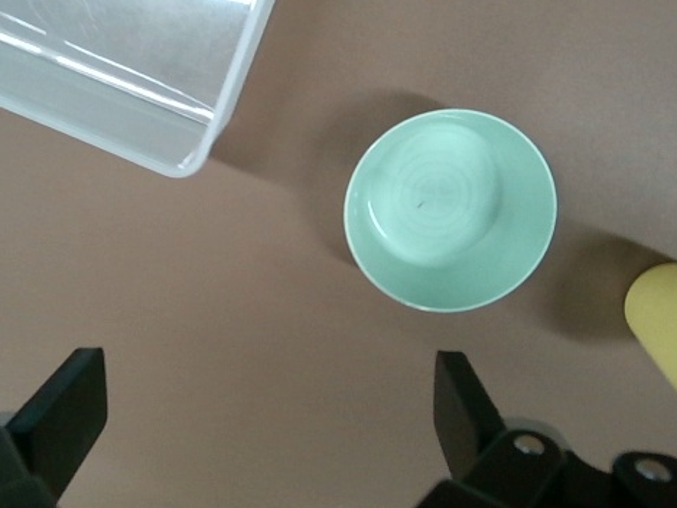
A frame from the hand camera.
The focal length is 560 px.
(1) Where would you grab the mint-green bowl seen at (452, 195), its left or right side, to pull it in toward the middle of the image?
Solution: Left
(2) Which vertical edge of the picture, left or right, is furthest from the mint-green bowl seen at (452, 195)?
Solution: Left
